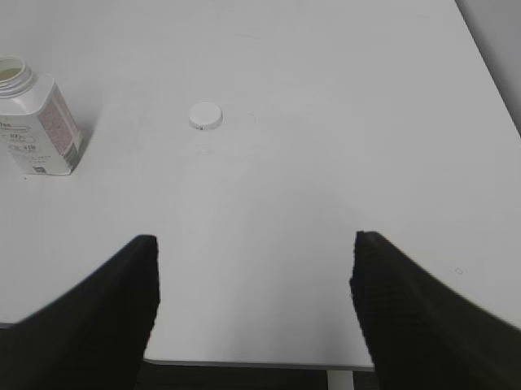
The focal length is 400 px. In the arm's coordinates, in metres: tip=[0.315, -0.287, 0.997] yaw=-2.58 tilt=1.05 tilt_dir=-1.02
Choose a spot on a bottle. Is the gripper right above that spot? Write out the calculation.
Bottle: at (41, 134)
Going straight down, the gripper lands at: (252, 387)
Error right in the image: about -0.194 m
Error up in the image: about 0.205 m
Image right, in the arm's axes = (cos(yaw), sin(yaw)) = (cos(-2.58), sin(-2.58)) = (-0.846, -0.533)
Image up, in the arm's axes = (-sin(yaw), cos(yaw)) = (0.533, -0.846)
Move = error right * image right + error up * image up = -0.194 * (-0.846, -0.533) + 0.205 * (0.533, -0.846) = (0.273, -0.070) m
New position = tip + move = (0.315, -0.287) + (0.273, -0.070) = (0.588, -0.357) m
Length of the move = sqrt(0.273^2 + (-0.070)^2) = 0.282 m
Lined up (within 0.02 m)? 0.282 >= 0.02, so no
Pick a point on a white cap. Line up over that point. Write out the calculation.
White cap: at (205, 114)
Going straight down, the gripper lands at: (252, 387)
Error right in the image: about -0.053 m
Error up in the image: about 0.291 m
Image right, in the arm's axes = (cos(yaw), sin(yaw)) = (cos(-2.58), sin(-2.58)) = (-0.846, -0.533)
Image up, in the arm's axes = (-sin(yaw), cos(yaw)) = (0.533, -0.846)
Move = error right * image right + error up * image up = -0.053 * (-0.846, -0.533) + 0.291 * (0.533, -0.846) = (0.200, -0.218) m
New position = tip + move = (0.315, -0.287) + (0.200, -0.218) = (0.515, -0.505) m
Length of the move = sqrt(0.200^2 + (-0.218)^2) = 0.296 m
Lined up before the move (within 0.02 m)? 0.296 >= 0.02, so no
